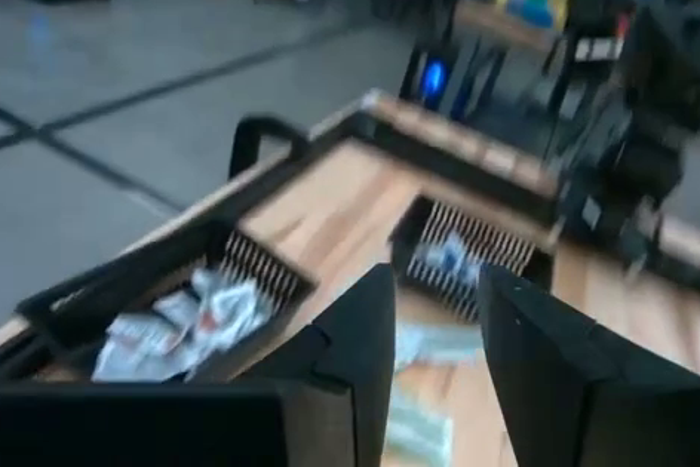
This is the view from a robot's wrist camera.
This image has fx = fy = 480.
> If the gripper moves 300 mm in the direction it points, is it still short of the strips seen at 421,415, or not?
No.
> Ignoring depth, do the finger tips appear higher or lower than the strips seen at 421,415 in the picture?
Higher.
